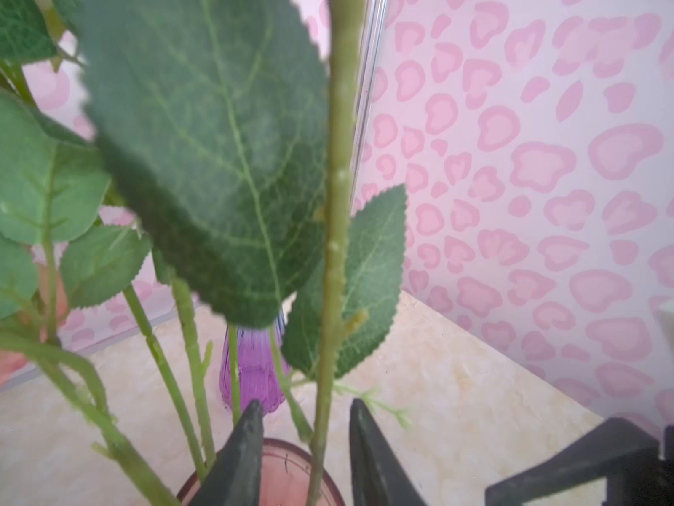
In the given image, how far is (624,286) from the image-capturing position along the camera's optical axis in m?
0.501

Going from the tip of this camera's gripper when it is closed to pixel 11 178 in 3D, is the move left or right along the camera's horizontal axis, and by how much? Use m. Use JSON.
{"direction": "left", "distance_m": 0.082}

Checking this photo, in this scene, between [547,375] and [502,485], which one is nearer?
[502,485]

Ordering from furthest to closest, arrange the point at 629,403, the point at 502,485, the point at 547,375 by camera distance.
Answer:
1. the point at 547,375
2. the point at 629,403
3. the point at 502,485

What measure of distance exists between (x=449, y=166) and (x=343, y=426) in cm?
50.3

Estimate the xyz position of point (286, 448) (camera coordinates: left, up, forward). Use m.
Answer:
(0.033, -0.113, 0.174)

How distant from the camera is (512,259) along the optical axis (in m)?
0.592

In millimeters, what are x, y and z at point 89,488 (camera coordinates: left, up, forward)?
(281, -250, 290)

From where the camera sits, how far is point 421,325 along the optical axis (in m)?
0.612

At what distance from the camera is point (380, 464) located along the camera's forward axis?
0.067 meters

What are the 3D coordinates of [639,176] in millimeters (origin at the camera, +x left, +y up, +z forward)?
(-427, 102, 459)

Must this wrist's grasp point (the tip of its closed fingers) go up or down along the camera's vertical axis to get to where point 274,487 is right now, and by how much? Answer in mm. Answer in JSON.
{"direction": "down", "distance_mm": 84}

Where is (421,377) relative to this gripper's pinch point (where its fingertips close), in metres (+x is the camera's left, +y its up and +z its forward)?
(-0.153, -0.148, 0.412)

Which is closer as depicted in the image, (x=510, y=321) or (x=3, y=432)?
(x=3, y=432)

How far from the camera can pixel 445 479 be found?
380 mm

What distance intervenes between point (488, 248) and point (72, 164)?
65.9 centimetres

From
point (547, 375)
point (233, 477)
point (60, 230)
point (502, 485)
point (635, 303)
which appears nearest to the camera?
point (233, 477)

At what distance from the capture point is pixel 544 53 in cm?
48.3

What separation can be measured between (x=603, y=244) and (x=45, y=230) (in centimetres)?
66.4

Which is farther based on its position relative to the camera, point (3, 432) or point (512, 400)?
point (512, 400)

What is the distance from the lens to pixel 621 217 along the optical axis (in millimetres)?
481

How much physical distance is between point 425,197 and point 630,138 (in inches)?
12.11

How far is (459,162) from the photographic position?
1.979ft

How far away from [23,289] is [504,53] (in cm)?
66.0

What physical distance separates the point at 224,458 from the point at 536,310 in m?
0.664

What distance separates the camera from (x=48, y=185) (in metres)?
0.078

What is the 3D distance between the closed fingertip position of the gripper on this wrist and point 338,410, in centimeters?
37.4
